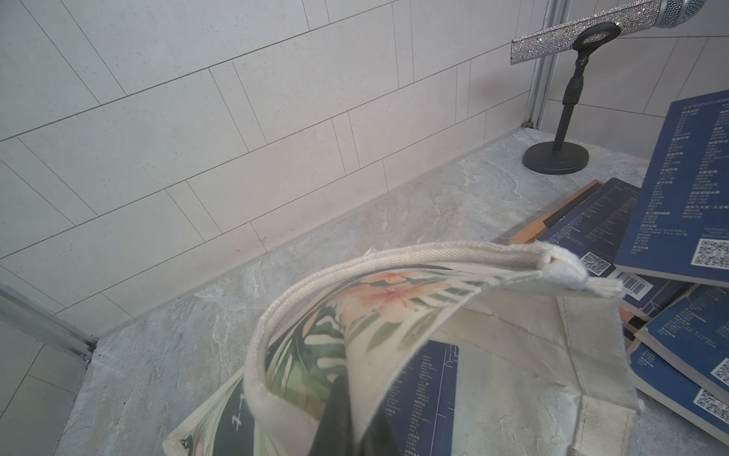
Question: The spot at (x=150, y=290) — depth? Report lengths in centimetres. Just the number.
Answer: 52.2

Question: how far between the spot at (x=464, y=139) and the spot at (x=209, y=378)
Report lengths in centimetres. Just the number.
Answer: 71.2

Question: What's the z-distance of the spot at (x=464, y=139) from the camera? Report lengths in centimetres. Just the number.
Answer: 64.6

